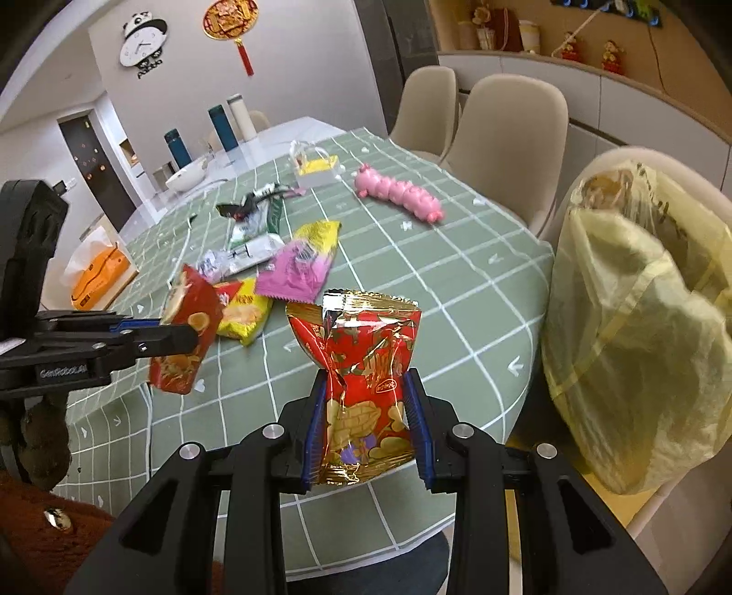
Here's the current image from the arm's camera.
**Compare the depth of point (x=290, y=179) and point (x=315, y=467). Which is farther?**
Point (x=290, y=179).

**In the actual world, point (x=315, y=467) is how far from point (x=305, y=294)? No need to be exact.**
7 inches.

**Please report how much more distance separates the camera from point (x=514, y=406) than from point (x=293, y=479). No need to be exact.**
4 inches.

**How far away does point (x=208, y=232) sit from the point where this was shot? No need to be exact.**
17 inches.

**Taking 6 inches as the threshold, is point (x=305, y=294) beyond it from the camera?**
Yes.

**Kindly provide the distance between point (x=293, y=479) and point (x=514, y=406). No need to be exact.**
6 inches.

